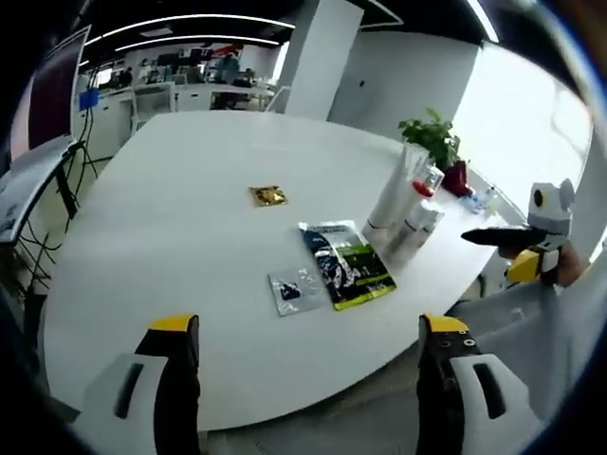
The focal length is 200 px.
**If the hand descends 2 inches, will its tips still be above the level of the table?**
Yes

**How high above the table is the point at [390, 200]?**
Approx. 3.6 inches

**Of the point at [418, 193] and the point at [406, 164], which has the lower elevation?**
The point at [418, 193]

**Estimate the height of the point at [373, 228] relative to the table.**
Approx. 1.2 inches

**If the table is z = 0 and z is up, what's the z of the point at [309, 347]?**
Approx. 0.0 inches

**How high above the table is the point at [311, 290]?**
Approx. 0.0 inches

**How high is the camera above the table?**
Approx. 8.6 inches

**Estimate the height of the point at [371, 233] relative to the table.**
Approx. 0.8 inches

